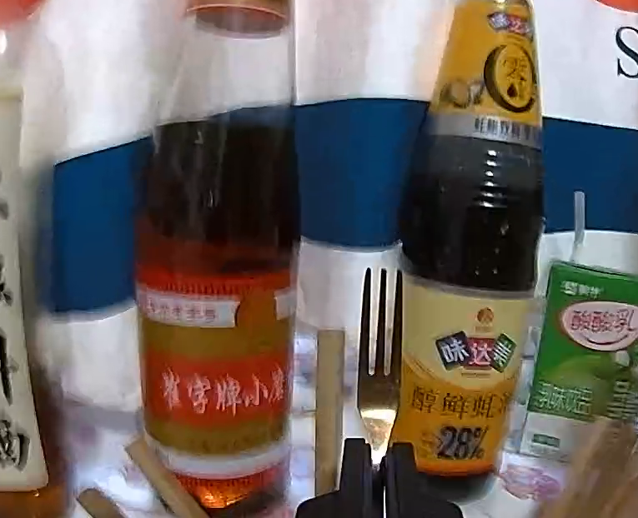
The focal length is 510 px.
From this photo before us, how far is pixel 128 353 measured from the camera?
0.653ft

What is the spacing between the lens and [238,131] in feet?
0.565

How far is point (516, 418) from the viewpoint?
10.52 inches

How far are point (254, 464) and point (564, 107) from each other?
23.2cm

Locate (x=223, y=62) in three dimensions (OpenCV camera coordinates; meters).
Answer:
(-0.035, -0.070, 0.171)

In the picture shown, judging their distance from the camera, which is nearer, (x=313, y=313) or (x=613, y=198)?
(x=313, y=313)

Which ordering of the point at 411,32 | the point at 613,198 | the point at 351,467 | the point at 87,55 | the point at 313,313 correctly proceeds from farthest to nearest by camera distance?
the point at 613,198
the point at 313,313
the point at 411,32
the point at 87,55
the point at 351,467

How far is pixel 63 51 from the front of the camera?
16.7cm

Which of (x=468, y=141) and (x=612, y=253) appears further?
(x=612, y=253)

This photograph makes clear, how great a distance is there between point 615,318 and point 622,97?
135mm

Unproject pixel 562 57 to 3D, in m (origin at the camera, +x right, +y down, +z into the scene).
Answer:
(0.125, -0.111, 0.236)

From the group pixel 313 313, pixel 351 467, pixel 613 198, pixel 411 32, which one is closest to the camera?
pixel 351 467

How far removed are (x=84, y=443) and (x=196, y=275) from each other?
11.5 centimetres

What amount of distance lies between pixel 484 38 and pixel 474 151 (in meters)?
0.048

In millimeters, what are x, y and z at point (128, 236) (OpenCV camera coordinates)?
(-73, -10, 188)

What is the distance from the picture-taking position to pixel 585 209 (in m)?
0.261

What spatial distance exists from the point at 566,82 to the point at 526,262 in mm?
119

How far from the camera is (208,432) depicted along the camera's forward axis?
17.4cm

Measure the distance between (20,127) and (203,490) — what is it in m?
0.146

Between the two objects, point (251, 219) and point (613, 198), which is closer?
point (251, 219)

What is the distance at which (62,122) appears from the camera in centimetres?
17.3

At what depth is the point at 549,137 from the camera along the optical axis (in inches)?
9.55

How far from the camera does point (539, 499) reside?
208 millimetres
